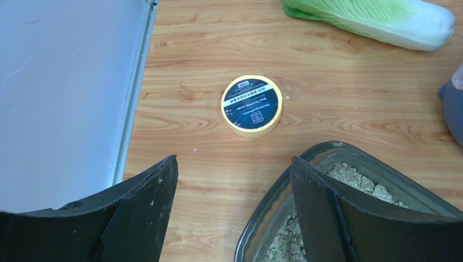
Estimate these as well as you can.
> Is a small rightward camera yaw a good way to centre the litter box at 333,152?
yes
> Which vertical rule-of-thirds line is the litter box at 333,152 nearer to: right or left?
right
